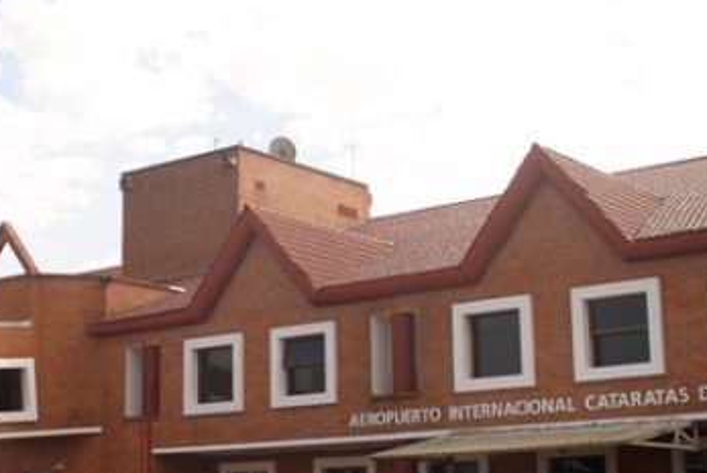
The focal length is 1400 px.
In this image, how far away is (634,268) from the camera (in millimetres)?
32491

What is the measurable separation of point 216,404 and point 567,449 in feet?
37.0

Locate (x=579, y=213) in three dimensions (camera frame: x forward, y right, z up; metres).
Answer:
(33.70, 5.28, 0.54)

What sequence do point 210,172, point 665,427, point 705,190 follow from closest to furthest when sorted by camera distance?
point 665,427 < point 705,190 < point 210,172

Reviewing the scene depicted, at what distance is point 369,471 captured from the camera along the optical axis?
3759 centimetres

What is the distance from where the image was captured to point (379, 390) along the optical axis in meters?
36.2

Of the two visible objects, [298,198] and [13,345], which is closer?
[13,345]

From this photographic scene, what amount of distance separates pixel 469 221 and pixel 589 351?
9.12 m

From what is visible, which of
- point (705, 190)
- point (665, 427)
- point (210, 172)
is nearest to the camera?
point (665, 427)

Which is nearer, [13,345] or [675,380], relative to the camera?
[675,380]

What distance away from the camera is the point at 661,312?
105ft

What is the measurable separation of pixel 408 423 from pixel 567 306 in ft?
16.7

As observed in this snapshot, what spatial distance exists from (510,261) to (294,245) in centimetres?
728

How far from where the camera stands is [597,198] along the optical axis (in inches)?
1335

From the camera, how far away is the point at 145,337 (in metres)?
41.9

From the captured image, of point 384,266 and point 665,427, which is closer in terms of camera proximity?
point 665,427

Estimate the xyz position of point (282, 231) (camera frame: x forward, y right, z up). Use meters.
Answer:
(39.67, -2.03, 0.14)

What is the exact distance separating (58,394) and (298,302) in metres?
8.95

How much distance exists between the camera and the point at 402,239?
4174 centimetres

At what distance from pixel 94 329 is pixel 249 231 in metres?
6.66

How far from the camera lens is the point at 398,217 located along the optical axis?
148 ft

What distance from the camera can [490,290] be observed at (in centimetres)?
3469

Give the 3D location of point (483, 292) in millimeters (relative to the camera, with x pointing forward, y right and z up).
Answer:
(34763, 3168, -1383)
